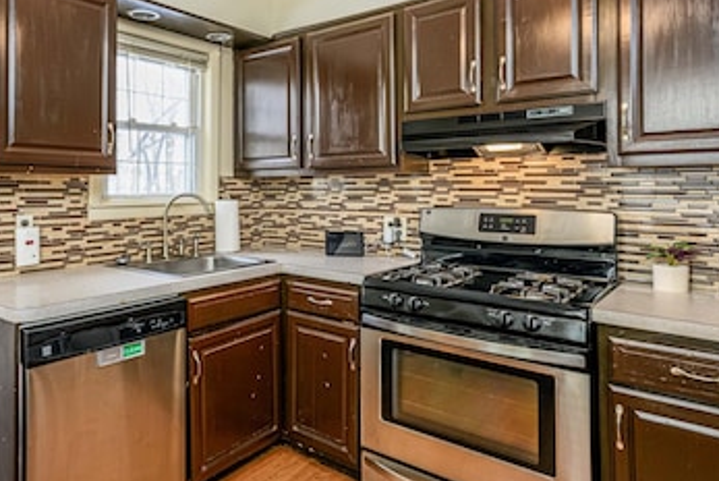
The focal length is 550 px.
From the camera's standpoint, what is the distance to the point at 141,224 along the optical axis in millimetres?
2693

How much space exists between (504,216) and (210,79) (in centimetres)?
176

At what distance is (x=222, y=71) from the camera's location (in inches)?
122

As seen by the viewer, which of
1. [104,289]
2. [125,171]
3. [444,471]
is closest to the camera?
[104,289]

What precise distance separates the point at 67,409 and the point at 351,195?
73.3 inches

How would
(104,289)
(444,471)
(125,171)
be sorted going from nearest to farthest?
(104,289) → (444,471) → (125,171)

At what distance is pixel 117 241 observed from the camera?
101 inches

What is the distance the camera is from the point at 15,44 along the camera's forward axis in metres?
1.77

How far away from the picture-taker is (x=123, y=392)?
1901 millimetres

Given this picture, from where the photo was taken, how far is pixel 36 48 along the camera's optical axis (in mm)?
1838

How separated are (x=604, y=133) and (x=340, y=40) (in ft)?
4.11

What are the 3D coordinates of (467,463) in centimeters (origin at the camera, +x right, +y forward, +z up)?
(35, 219, -78)

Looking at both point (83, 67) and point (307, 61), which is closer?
point (83, 67)

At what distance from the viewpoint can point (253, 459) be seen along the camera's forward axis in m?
2.65

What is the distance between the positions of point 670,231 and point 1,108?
256cm

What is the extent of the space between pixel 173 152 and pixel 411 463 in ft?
6.31

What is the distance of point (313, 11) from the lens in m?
3.01

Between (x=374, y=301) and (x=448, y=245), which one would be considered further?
(x=448, y=245)

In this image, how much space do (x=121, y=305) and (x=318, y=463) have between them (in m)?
1.29

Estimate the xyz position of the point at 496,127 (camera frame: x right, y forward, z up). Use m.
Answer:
(0.52, 2.30, 0.46)

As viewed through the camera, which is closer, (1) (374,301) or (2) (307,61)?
(1) (374,301)

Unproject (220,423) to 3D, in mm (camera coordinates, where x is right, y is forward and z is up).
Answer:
(-606, 2367, -769)

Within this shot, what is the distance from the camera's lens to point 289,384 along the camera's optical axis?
2.68 m
